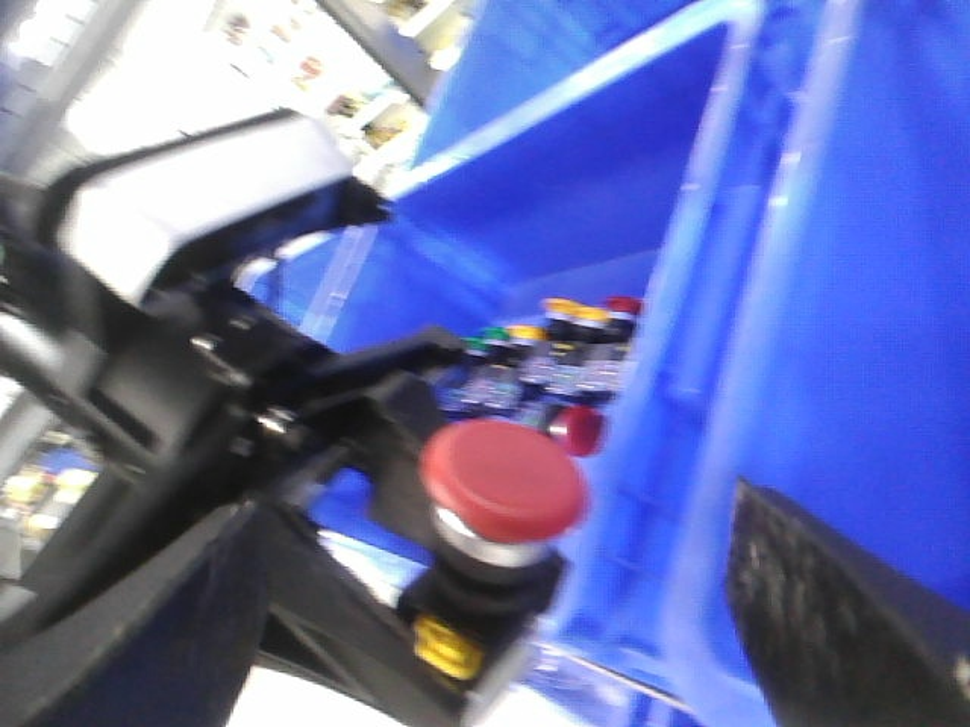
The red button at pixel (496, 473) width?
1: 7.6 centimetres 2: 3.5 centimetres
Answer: 2
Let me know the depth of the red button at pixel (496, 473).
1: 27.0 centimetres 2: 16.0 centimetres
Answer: 2
